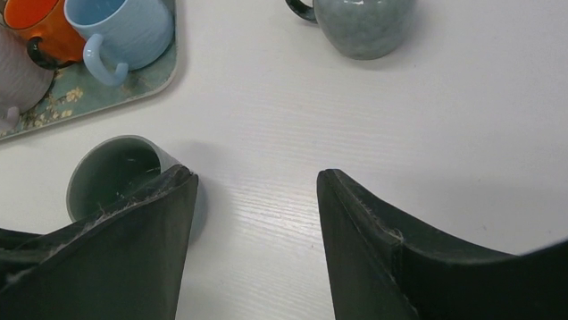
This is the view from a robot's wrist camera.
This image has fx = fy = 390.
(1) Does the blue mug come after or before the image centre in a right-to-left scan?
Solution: after
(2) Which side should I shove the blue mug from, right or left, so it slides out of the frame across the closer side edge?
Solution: right
